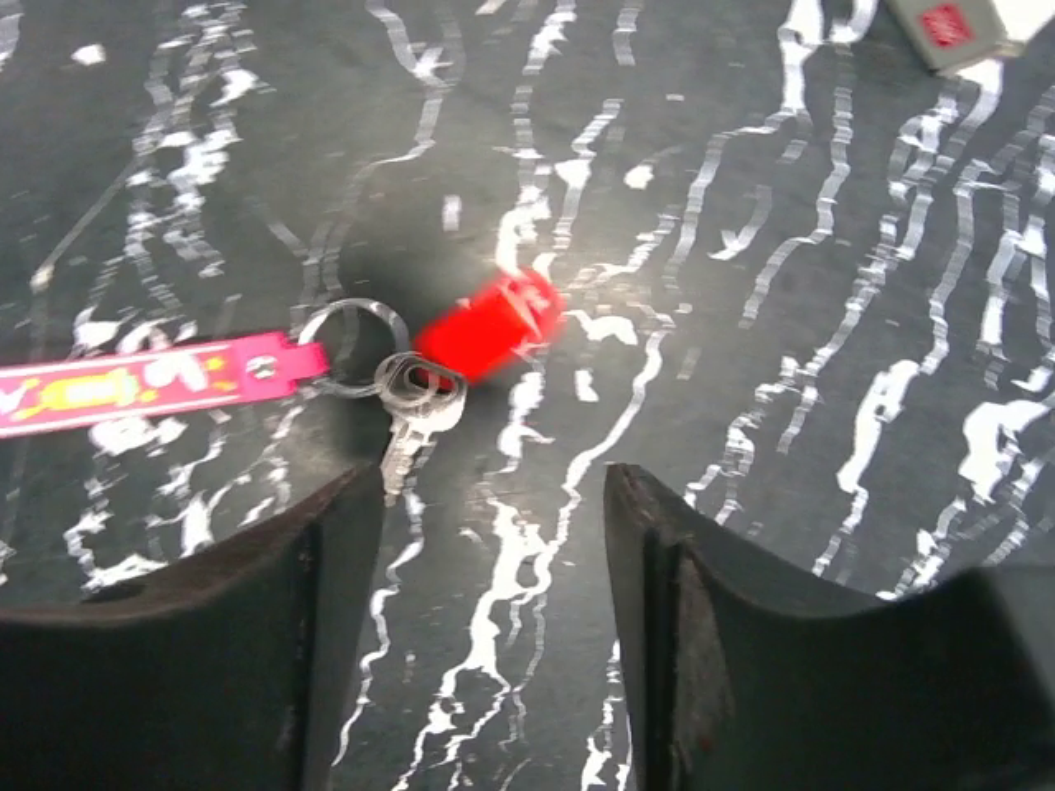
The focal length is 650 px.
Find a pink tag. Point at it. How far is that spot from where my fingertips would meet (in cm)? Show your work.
Where the fingertips would meet: pixel (493, 474), depth ≈ 14.9 cm
Pink tag: pixel (71, 394), depth ≈ 18.2 cm
Forward = object depth − fingertip depth = 18.2 − 14.9 = 3.3 cm
Right of the fingertips ≈ -12.1 cm
Down from the fingertips ≈ -1.9 cm
Total distance = √(forward² + right² + down²) = √(3.3² + (-12.1)² + (-1.9)²) = 12.7 cm
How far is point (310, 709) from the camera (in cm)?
10.1
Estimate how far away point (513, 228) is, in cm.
19.9
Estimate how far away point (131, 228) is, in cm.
18.0
